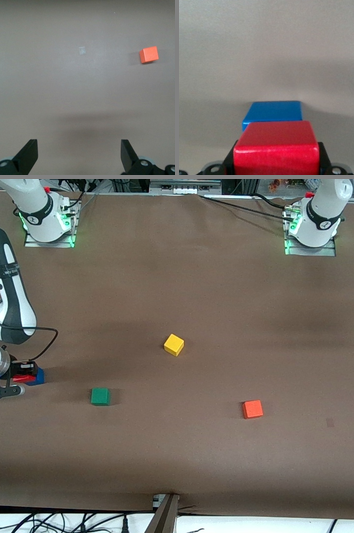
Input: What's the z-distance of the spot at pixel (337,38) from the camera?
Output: About 18.8 cm
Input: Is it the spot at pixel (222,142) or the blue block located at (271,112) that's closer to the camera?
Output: The blue block located at (271,112)
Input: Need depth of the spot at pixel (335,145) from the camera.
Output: About 21.5 cm
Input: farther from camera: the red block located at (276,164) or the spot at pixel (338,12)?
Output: The spot at pixel (338,12)
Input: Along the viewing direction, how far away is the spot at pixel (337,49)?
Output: About 19.1 cm
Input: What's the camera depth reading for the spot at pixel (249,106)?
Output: About 21.5 cm
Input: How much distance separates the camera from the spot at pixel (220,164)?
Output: About 12.9 cm
